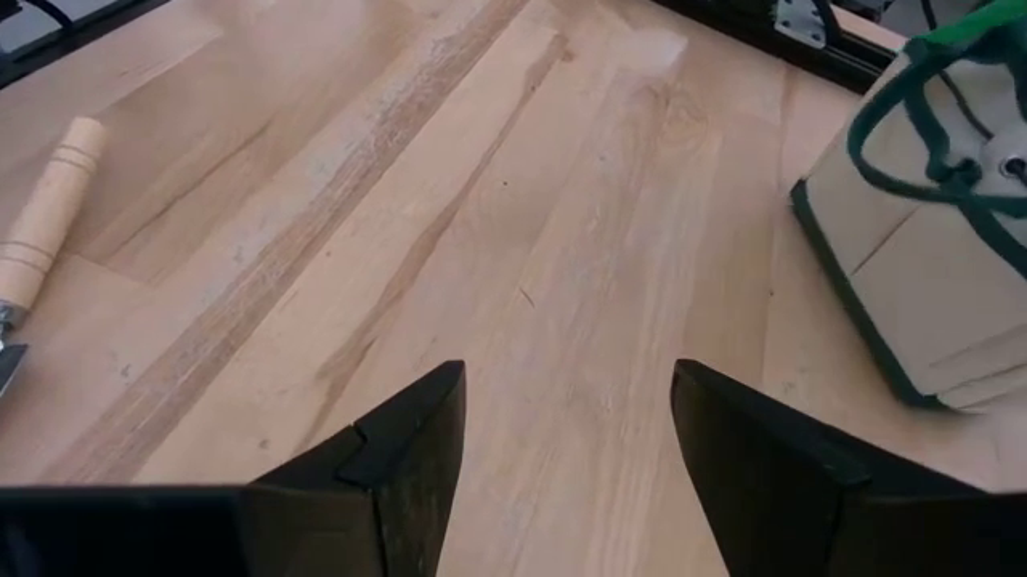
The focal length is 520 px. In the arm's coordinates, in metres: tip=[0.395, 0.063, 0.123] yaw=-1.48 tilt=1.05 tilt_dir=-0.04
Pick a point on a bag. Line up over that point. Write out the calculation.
Bag: at (910, 197)
Spot straight below the gripper: (473, 529)
Offset right in the image: about 0.204 m
Offset up in the image: about 0.149 m
Image right, in the arm's axes = (cos(yaw), sin(yaw)) = (cos(-1.48), sin(-1.48)) = (0.091, -0.996)
Image up, in the arm's axes = (-sin(yaw), cos(yaw)) = (0.996, 0.091)
Move = offset right * image right + offset up * image up = 0.204 * (0.091, -0.996) + 0.149 * (0.996, 0.091) = (0.167, -0.190) m
New position = tip + move = (0.395, 0.063) + (0.167, -0.190) = (0.562, -0.127) m
Length of the move = sqrt(0.167^2 + (-0.190)^2) = 0.253 m
Lined up already (within 0.02 m)? 0.253 >= 0.02, so no
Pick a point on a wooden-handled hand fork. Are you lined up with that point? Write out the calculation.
Wooden-handled hand fork: at (34, 241)
Spot straight below the gripper: (473, 529)
Offset right in the image: about -0.190 m
Offset up in the image: about 0.095 m
Image right, in the arm's axes = (cos(yaw), sin(yaw)) = (cos(-1.48), sin(-1.48)) = (0.091, -0.996)
Image up, in the arm's axes = (-sin(yaw), cos(yaw)) = (0.996, 0.091)
Move = offset right * image right + offset up * image up = -0.190 * (0.091, -0.996) + 0.095 * (0.996, 0.091) = (0.077, 0.198) m
New position = tip + move = (0.395, 0.063) + (0.077, 0.198) = (0.472, 0.261) m
Length of the move = sqrt(0.077^2 + 0.198^2) = 0.212 m
Lined up (within 0.02 m)? 0.212 >= 0.02, so no
